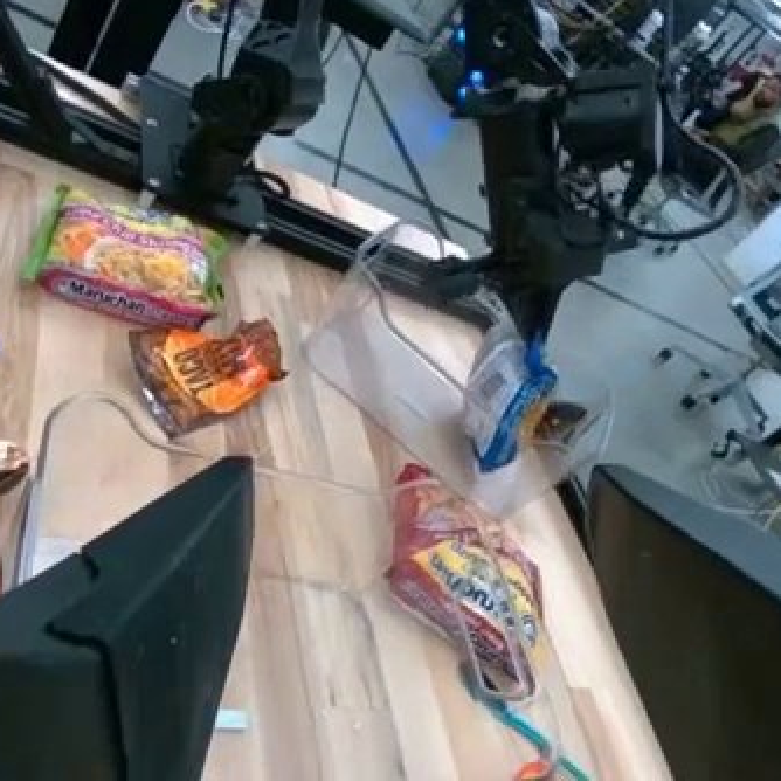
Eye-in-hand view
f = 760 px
longest dimension the packet at pixel [122, 256]
Give it in cm. A rough figure will do. Don't use digits.

fourteen centimetres

Give me the depth of the packet at pixel [122, 256]. Give it in cm. A rough figure will do. Don't use digits.

fifty-five centimetres

